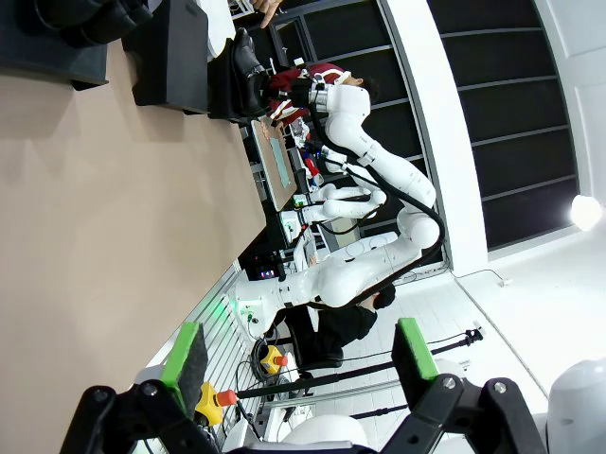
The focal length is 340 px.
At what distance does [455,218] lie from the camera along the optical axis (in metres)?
4.178

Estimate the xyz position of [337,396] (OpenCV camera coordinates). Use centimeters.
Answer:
(11.5, 53.1, 102.0)

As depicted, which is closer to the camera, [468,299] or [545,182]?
[468,299]

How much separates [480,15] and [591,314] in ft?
12.672

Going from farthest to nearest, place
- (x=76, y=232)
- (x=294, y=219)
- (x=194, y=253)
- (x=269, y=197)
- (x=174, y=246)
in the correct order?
1. (x=294, y=219)
2. (x=269, y=197)
3. (x=194, y=253)
4. (x=174, y=246)
5. (x=76, y=232)

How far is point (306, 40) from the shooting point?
13.809ft

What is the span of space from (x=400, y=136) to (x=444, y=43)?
1431 mm

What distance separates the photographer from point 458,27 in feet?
11.841

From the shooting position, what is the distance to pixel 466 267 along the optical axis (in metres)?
4.262

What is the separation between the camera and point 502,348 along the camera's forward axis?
8.339ft

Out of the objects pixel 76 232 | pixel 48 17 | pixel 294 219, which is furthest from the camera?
pixel 294 219

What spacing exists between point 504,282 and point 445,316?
2.897ft

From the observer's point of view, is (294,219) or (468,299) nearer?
(294,219)

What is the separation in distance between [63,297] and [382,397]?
8.635 feet

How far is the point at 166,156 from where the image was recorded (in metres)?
0.621

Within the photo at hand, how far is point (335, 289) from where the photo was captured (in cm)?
104.1

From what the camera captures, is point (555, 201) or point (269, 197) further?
point (555, 201)

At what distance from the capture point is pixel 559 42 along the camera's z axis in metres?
3.111

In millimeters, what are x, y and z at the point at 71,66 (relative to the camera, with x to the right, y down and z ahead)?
(-253, -182, 285)

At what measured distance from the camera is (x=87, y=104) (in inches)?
15.70

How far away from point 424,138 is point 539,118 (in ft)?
5.634

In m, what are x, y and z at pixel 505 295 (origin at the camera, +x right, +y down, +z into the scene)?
(2.241, 0.697, 3.290)

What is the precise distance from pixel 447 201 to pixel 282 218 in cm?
286.0
